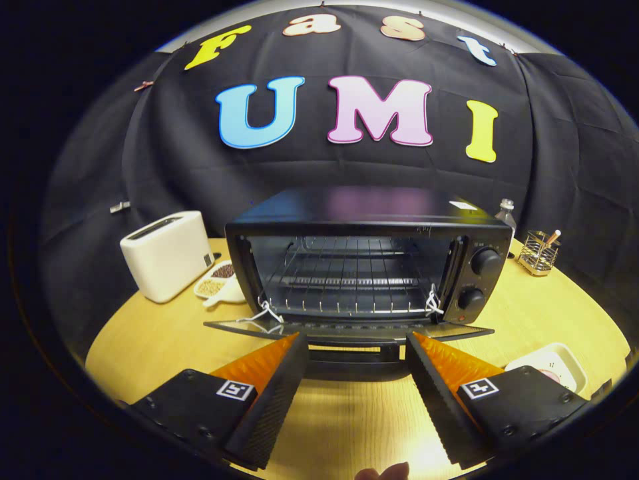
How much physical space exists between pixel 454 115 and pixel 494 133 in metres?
0.19

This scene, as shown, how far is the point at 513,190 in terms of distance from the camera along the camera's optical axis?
593mm

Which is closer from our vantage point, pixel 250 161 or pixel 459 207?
pixel 459 207

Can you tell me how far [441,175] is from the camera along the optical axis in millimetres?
618

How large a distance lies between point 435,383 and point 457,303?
0.20m

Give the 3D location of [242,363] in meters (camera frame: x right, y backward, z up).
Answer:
(-0.047, -0.098, -0.077)

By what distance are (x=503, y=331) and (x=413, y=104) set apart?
2.439 feet

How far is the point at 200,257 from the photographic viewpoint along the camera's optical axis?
439 mm

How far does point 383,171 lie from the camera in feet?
2.09

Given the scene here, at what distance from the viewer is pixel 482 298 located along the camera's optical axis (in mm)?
207

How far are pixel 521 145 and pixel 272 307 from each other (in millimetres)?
1042

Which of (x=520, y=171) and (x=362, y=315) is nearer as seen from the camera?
(x=362, y=315)

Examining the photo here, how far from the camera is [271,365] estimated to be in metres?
0.10

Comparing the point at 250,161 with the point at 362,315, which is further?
the point at 250,161

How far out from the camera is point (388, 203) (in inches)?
10.61

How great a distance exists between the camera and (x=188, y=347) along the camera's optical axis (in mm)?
249

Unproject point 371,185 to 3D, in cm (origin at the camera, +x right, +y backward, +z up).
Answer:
(16.1, -65.9, 20.2)
